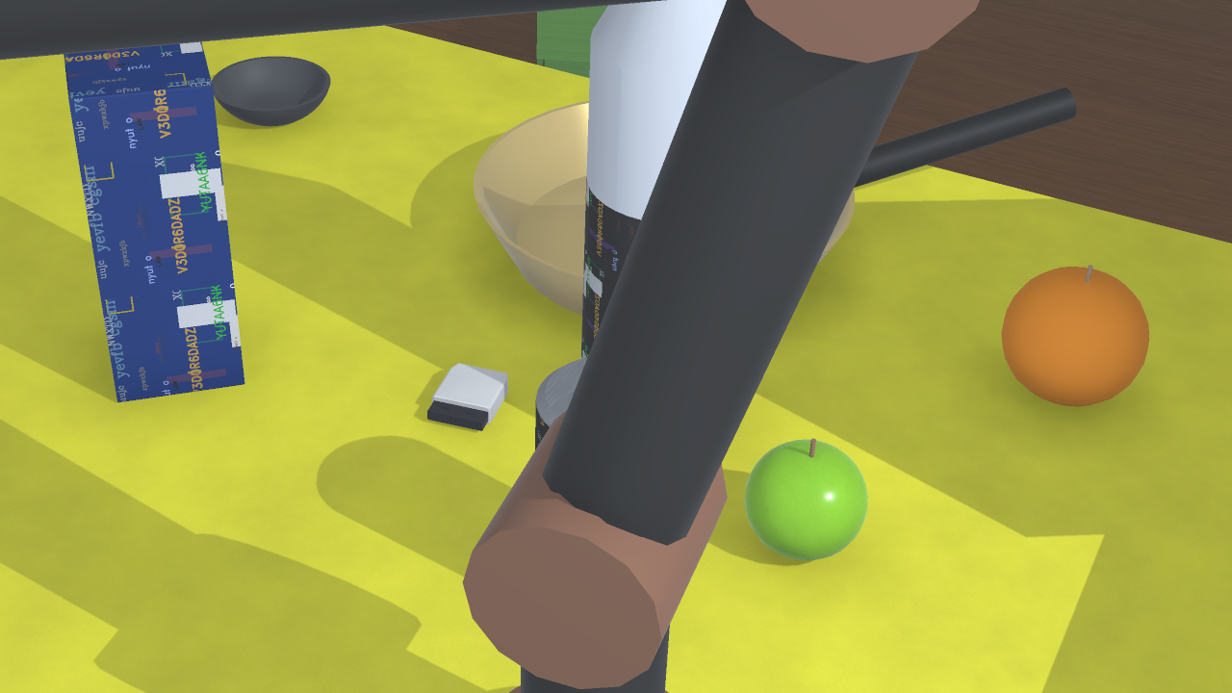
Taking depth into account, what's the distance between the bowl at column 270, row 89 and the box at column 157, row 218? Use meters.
0.374
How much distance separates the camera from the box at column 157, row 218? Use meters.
0.931
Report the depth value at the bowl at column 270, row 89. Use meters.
1.285
